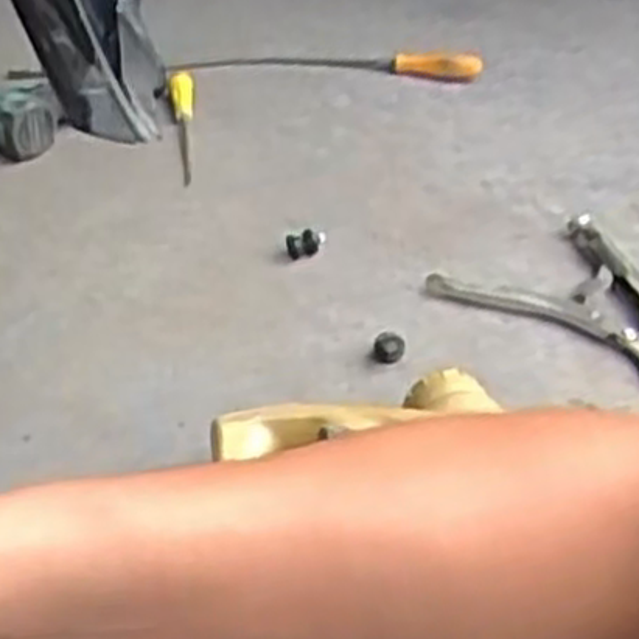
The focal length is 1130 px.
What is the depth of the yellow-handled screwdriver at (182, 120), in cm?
114.1
